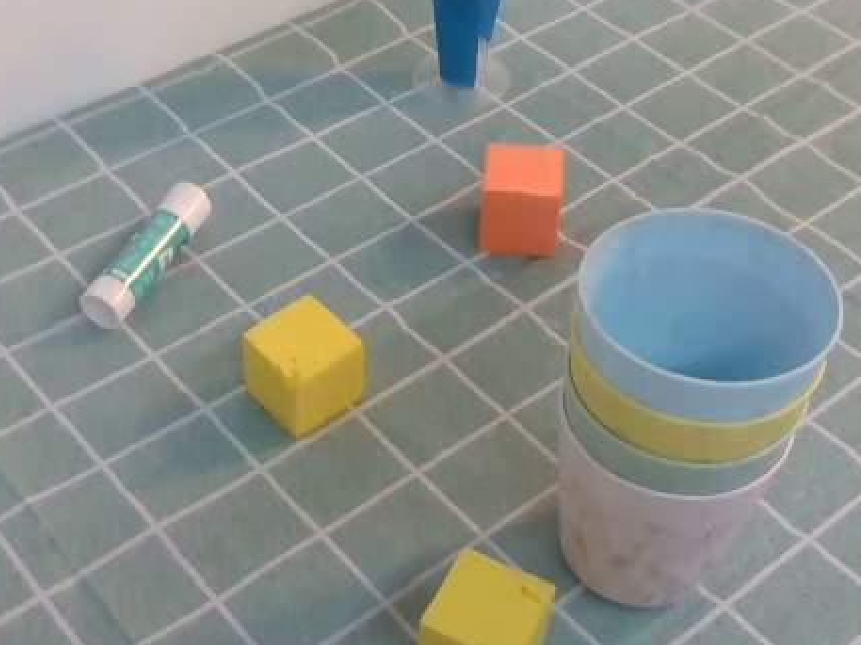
> The light blue cup at (x=710, y=315): how wide? [m] Format: JSON
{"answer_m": 0.073}
> Roughly how far is the light blue cup at (x=710, y=315) from the yellow cup at (x=648, y=430) in the actual scene? [m] Format: JSON
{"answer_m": 0.056}
> Please tell me the depth of the light blue cup at (x=710, y=315) as seen from the camera. [m] Format: JSON
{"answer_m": 0.392}
